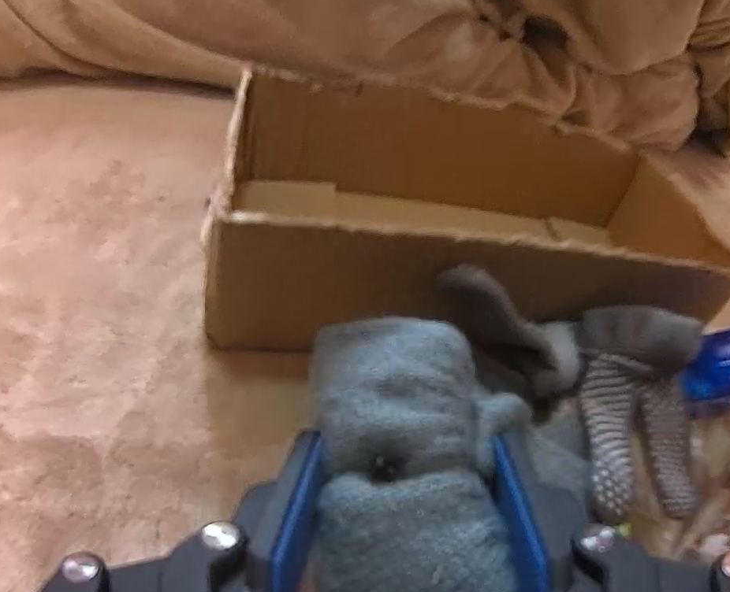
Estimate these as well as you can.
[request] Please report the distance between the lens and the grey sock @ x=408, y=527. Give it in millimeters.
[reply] Its depth is about 89 millimeters.
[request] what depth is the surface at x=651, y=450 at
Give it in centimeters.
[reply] The depth is 15.0 centimeters.
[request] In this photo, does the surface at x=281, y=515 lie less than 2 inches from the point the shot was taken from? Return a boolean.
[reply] false
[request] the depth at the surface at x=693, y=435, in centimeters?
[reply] 16.6 centimeters, roughly.
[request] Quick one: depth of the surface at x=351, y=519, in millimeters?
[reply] Roughly 93 millimeters.
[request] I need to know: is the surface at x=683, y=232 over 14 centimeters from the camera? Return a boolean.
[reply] true
